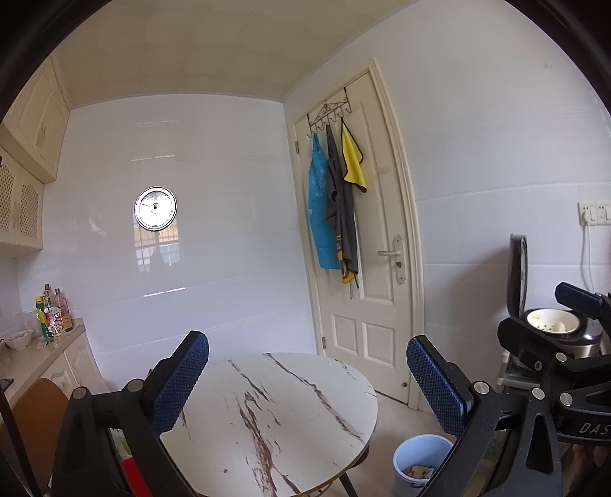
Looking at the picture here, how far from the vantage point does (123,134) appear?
1.10 meters

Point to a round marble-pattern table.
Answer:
(306, 417)

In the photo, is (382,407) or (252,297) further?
(252,297)

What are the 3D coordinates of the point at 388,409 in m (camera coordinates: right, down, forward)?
(0.481, 0.873, 1.253)

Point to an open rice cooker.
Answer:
(550,325)

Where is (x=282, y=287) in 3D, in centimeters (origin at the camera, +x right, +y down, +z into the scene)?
(-20.3, 16.6, 183.0)

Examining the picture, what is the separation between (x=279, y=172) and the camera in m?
1.81

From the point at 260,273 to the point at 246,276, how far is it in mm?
108

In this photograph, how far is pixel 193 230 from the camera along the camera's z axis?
144.7 centimetres

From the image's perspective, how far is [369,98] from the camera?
113.5 centimetres

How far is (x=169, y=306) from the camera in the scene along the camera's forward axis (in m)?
1.35

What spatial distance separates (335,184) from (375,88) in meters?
0.65

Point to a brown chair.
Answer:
(38, 413)

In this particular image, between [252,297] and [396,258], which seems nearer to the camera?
[396,258]

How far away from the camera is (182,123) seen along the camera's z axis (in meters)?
1.34

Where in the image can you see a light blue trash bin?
(400, 458)

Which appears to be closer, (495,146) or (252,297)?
(495,146)

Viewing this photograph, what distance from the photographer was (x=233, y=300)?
5.264 feet

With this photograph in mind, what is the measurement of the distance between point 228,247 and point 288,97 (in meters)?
1.38

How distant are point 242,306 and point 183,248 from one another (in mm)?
566

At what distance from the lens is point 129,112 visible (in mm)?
1088
